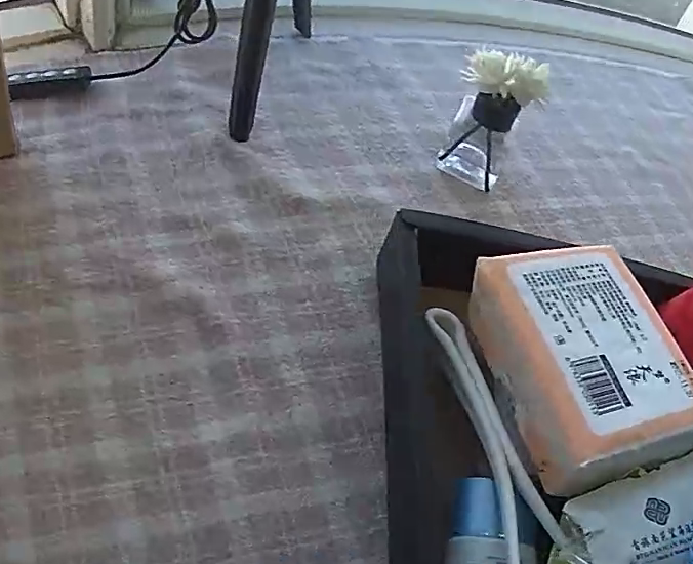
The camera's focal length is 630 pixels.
**I need the actual distance from the spot at (378, 46) to the spot at (680, 12), not the on-screen one.
a: 0.261 m
b: 0.490 m**
b

**What depth does the camera see the spot at (29, 297) at?
a: 0.087 m
b: 0.162 m
c: 0.301 m
d: 0.047 m**
c

**Tell me the distance between the camera and the spot at (502, 213).
a: 0.632 m
b: 0.424 m
c: 0.941 m
d: 1.402 m**
b

**Is the separation between the spot at (378, 46) and the camera under 0.3 m?
a: No
b: Yes**
a

